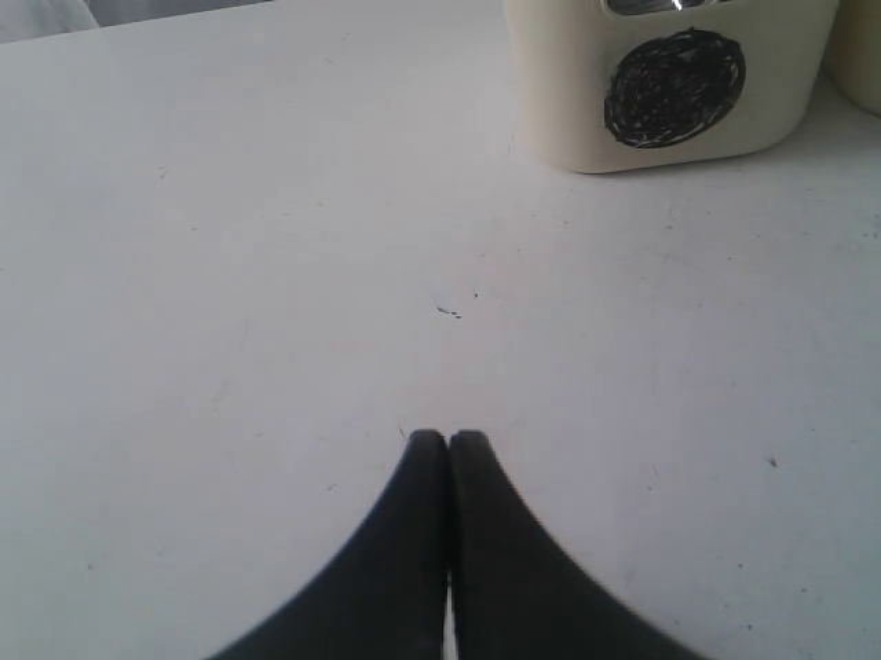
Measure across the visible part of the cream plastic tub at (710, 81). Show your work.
Actual size ≈ 14.4 cm
Opposite edges: (519, 85), (811, 85)
Size in pixels = 811 - 519 = 292 px
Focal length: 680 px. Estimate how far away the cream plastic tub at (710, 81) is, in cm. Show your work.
Depth = focal length · actual size / size in pixels = 680 · 14.4 / 292 = 33.5 cm
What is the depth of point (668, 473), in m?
0.245
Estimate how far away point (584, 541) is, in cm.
23.1
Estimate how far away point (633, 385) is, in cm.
27.4
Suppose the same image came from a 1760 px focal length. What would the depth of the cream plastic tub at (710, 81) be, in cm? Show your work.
Depth = focal length · actual size / size in pixels = 1760 · 14.4 / 292 = 86.8 cm
